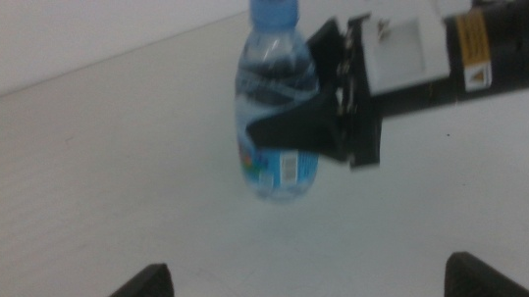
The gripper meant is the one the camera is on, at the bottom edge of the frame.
[INFO] vertical aim offset for the bottle at <278, 108>, gripper frame: Up 10mm.
[INFO] remaining gripper advance to the bottle at <278, 108>: 185mm.
[INFO] the bottle at <278, 108> side relative to gripper (left/right): Left.
